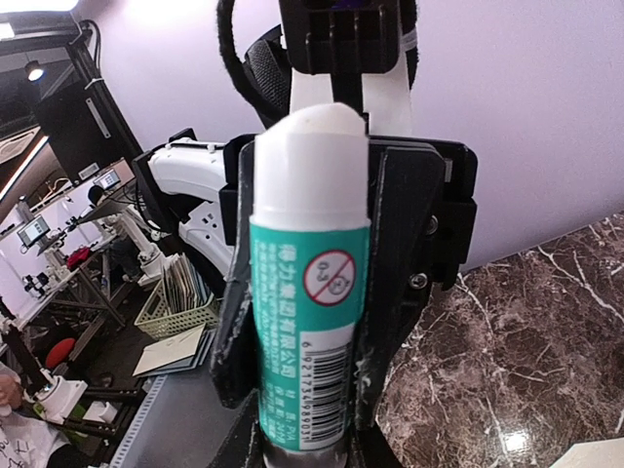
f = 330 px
Prompt: you're the gripper. is the glue stick located at (310, 223) less than 0.1 m from your fingertips?
Response: yes

